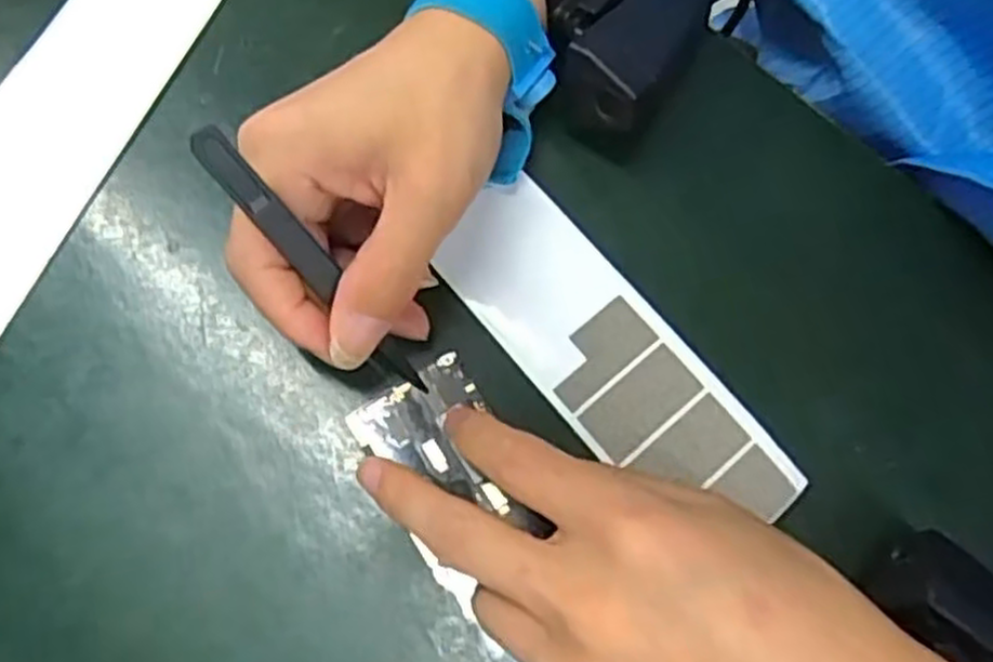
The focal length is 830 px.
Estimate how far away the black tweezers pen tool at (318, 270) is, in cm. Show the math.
Edge pixels: (194, 132), (419, 379)
Physical size parallel to the image plane: about 10.2 cm
Size in the image = sqrt((419 - 194)^2 + (379 - 132)^2) = 334 px
Depth = focal length * physical size / size in the image = 830 * 10.2 / 334 = 25.3 cm
